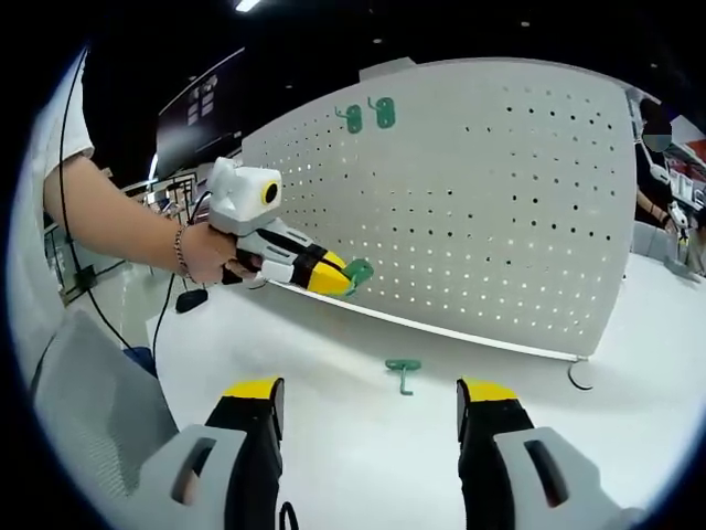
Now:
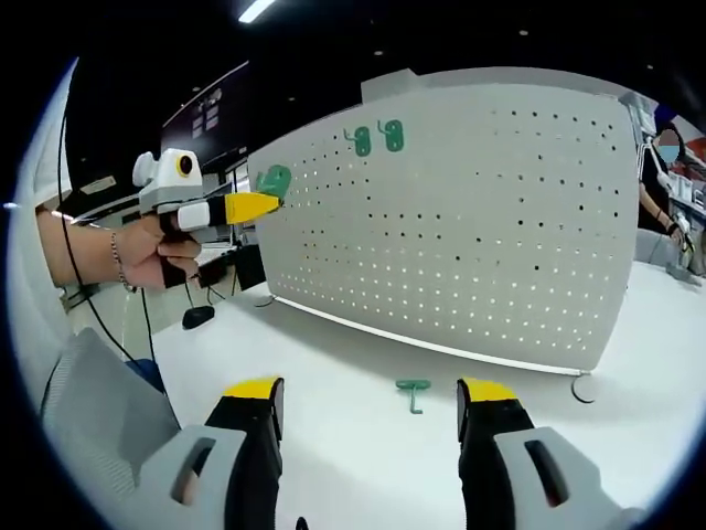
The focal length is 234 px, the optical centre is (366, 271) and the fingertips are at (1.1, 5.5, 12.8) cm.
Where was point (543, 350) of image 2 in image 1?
[538, 333]
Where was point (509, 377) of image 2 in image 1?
[502, 358]
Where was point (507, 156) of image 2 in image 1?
[500, 132]
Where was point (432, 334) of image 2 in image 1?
[425, 313]
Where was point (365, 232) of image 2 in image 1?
[356, 209]
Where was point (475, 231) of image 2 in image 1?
[468, 207]
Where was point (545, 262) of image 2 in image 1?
[540, 240]
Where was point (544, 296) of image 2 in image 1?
[539, 275]
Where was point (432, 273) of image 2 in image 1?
[424, 250]
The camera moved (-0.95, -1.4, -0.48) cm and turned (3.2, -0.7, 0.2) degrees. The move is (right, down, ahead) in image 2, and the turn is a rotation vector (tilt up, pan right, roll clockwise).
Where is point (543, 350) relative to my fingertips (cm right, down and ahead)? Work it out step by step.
Same point in image 1: (538, 333)
Lens distortion: too large to triangulate
Depth by eye: about 24.2 cm
Right of the camera: about 24.5 cm
Down from the camera: about 11.0 cm
From the fingertips = (right, down, depth) - fingertips = (24.5, 11.0, 24.2) - (1.1, 5.5, 12.8) = (23.4, 5.5, 11.4) cm
If I closed now, would that point be between the fingertips? no
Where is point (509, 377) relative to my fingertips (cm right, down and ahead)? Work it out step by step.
Same point in image 1: (502, 358)
Lens distortion: too large to triangulate
Depth by eye: about 25.9 cm
Right of the camera: about 20.0 cm
Down from the camera: about 14.8 cm
From the fingertips = (right, down, depth) - fingertips = (20.0, 14.8, 25.9) - (1.1, 5.5, 12.8) = (18.9, 9.3, 13.1) cm
If I closed now, would that point be between the fingertips? no
